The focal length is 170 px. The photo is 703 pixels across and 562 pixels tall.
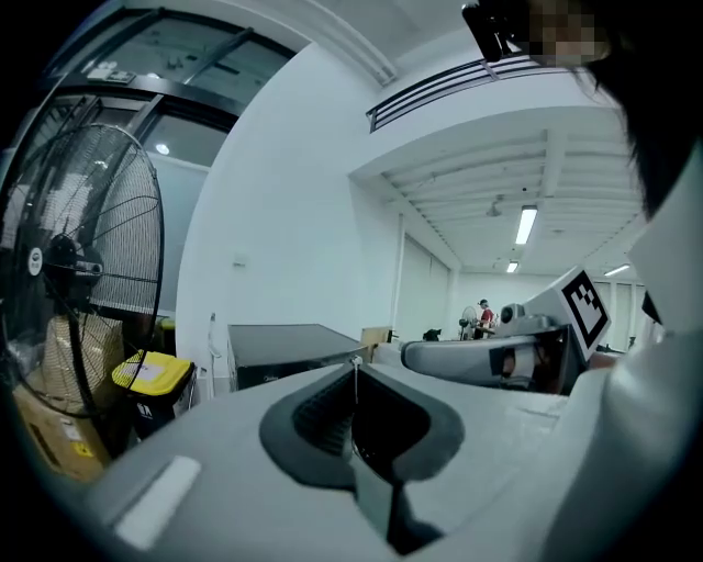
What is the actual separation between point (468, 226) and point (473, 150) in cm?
182.3

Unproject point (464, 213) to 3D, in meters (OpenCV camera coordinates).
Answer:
(1.801, -1.142, 2.305)

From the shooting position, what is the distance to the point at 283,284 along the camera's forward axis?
47.95 inches

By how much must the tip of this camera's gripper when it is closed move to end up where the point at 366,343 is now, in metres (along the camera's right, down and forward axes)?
(0.139, 0.672, 1.813)

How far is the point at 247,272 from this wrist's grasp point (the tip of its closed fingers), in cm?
118.3

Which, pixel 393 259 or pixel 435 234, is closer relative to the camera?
pixel 393 259

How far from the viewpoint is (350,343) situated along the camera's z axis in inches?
32.05

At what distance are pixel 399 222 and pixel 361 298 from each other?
1.34 metres

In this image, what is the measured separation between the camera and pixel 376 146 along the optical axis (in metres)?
1.34

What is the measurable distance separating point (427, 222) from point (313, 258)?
248.4 centimetres

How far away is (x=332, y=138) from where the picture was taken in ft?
4.61

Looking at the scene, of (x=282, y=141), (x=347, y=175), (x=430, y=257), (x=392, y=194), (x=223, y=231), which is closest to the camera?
(x=223, y=231)

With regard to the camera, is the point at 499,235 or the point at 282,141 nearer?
the point at 282,141

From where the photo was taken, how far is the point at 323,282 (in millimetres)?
1481

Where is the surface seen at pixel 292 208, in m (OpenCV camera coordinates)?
(-0.493, -0.605, 1.220)

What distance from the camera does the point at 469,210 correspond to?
85.41 inches

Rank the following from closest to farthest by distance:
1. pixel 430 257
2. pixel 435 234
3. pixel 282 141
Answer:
pixel 282 141 → pixel 435 234 → pixel 430 257

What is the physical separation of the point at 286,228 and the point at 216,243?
20.06 inches

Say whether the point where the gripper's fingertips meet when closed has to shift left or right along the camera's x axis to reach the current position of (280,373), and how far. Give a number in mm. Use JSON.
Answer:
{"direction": "left", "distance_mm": 248}

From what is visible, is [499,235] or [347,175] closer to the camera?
[347,175]

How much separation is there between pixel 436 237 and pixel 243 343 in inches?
147.82

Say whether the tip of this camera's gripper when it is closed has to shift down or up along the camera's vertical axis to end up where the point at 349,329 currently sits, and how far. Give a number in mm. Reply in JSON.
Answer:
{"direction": "down", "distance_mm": 454}

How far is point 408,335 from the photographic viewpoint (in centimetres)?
308.3

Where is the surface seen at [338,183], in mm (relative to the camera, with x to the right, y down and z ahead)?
(-154, -1005, 1523)

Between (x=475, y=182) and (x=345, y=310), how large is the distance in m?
2.19

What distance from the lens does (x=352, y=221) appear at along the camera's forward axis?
1684 mm

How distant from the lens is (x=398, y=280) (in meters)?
2.33
